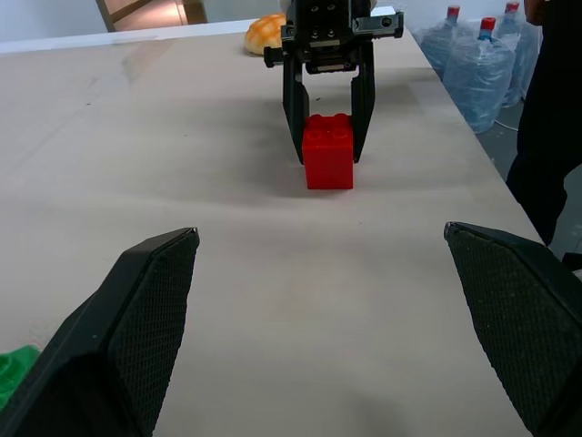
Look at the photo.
1. Are the camera and the green cube located at column 13, row 372 separated by more than 20 centimetres?
no
2. Quick one: depth of the red cube located at column 328, row 155? Give it in centimeters. Roughly is fine. Number only.
22
3. What's the camera's distance to the surface at column 315, row 146? Give it in centimeters. Roughly is fine. Number only.
22
4. distance from camera to the surface at column 402, row 17? Give it in centimeters. Roughly is fine. Number only.
21
5. Work out whether the surface at column 203, row 184 or the surface at column 278, row 259 is the more distant one.
surface at column 203, row 184
6. Is the surface at column 560, row 380 set back farther from the camera than the surface at column 333, row 299?
no
7. camera to the surface at column 175, row 326 distance pls
Give it in centimeters. Roughly is fine. Number only.
8
